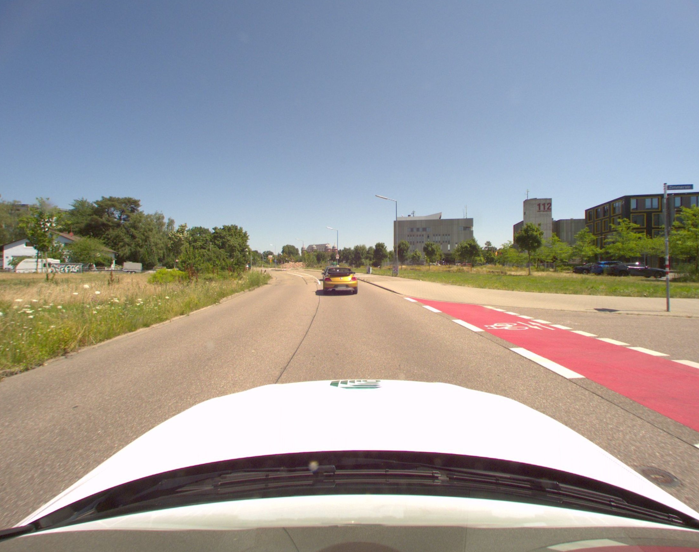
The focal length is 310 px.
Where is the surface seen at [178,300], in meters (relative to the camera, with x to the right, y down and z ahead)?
(-5.88, 0.83, 10.76)

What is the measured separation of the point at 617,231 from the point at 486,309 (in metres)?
32.2

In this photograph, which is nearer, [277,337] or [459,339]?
[459,339]

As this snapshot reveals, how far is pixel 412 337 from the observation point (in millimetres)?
6669

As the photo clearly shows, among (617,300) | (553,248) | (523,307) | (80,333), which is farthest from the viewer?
(553,248)

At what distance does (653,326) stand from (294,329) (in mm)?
8327

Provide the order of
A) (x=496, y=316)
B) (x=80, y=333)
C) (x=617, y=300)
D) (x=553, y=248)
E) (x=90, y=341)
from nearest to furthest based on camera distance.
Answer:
(x=80, y=333) → (x=90, y=341) → (x=496, y=316) → (x=617, y=300) → (x=553, y=248)

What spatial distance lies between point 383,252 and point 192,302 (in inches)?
2740

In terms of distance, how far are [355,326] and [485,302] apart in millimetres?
6609

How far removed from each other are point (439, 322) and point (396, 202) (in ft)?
89.9

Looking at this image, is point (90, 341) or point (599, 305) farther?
point (599, 305)

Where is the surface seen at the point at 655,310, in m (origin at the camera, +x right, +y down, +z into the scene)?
(9.19, 1.02, 9.29)

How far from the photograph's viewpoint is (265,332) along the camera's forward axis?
7.37 meters

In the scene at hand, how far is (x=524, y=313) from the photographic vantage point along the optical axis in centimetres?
934

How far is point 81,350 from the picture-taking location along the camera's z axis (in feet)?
19.5

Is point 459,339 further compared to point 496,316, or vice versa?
point 496,316

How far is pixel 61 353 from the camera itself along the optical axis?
570 centimetres

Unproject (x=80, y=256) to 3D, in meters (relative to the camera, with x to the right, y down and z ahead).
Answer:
(-47.49, -3.54, 54.82)

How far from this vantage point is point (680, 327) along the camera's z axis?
23.0ft

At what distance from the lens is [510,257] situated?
2836 inches

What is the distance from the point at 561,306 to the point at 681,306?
3.65m

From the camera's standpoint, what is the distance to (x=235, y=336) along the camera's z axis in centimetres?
702

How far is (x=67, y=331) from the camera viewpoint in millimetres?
5923
